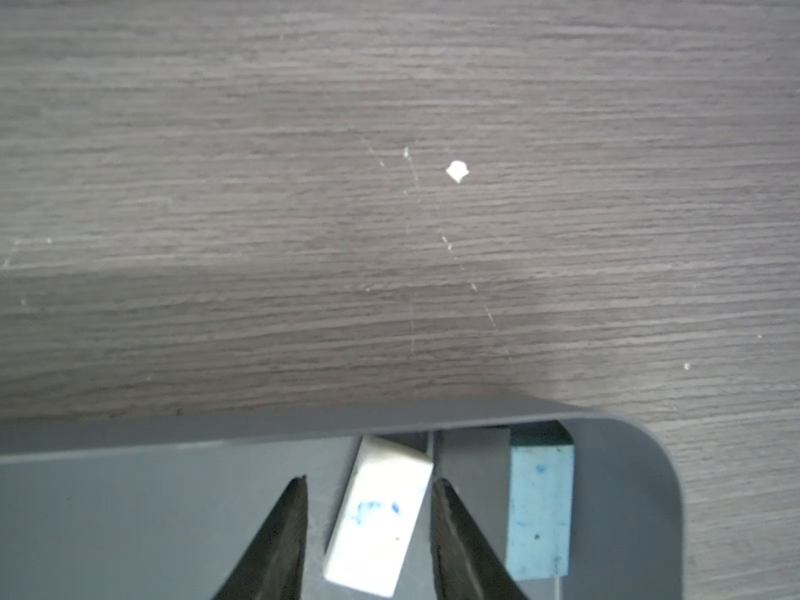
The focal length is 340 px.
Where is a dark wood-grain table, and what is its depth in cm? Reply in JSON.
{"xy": [380, 234], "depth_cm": 12.1}
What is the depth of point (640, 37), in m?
0.128
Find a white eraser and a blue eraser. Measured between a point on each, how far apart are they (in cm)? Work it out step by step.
White eraser: pixel (380, 519), depth ≈ 10.7 cm
Blue eraser: pixel (538, 509), depth ≈ 11.6 cm
Gap across the image ≈ 5.4 cm
Depth gap = 11.6 − 10.7 = 0.9 cm
Straight-line distance = √(gap across the image² + depth gap²) = √(5.4² + 0.9²) = 5.5 cm
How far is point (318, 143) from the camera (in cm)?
11.9
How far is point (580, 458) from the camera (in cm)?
11.9
